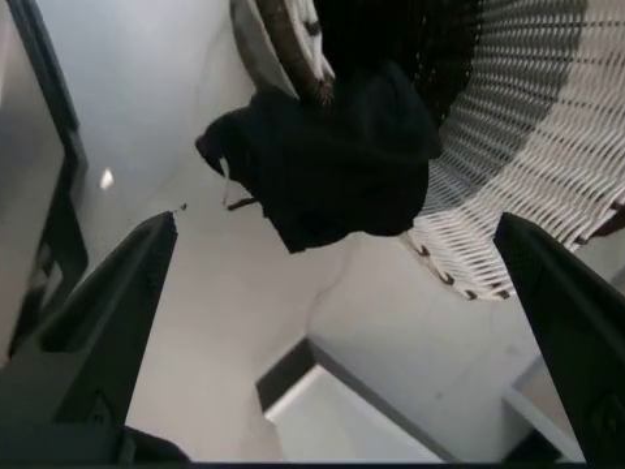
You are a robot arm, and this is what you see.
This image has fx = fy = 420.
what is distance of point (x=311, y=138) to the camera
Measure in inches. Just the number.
9.6
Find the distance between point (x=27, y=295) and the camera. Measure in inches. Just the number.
18.5
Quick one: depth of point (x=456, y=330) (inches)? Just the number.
38.4
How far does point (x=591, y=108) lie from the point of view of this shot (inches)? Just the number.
16.5
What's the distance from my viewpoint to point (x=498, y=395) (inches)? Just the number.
43.0
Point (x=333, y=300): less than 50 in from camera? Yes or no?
Yes
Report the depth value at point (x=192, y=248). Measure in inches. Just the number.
29.1
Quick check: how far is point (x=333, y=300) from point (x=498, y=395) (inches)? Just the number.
22.4
